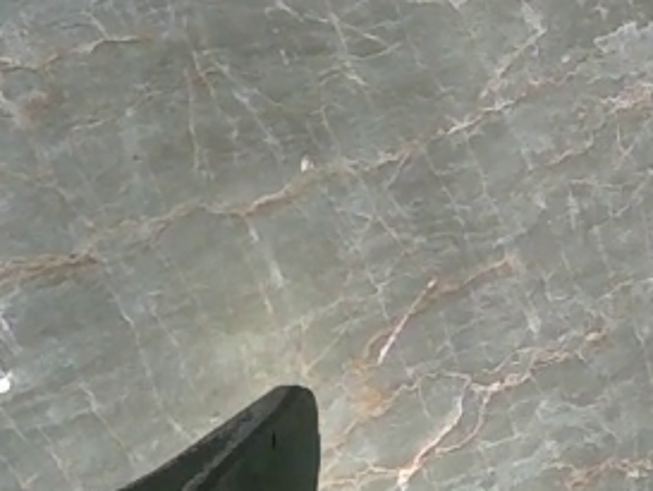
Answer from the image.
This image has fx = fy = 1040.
Query: What is the distance between the spot at pixel column 496, row 37 and the spot at pixel column 116, row 97, measured point to point, in centimeters?
Result: roughly 12.6 cm
Query: quick check: the spot at pixel column 632, row 5 or the spot at pixel column 116, row 97 closer to cam?
Result: the spot at pixel column 116, row 97
Query: The spot at pixel column 283, row 417 and the spot at pixel column 407, row 199: how much farther off is the second one, in centimeters?
Result: roughly 20.3 cm
Query: Find out if the spot at pixel column 551, row 485 is farther than 70 cm from the camera
Reply YES or NO.
Result: NO
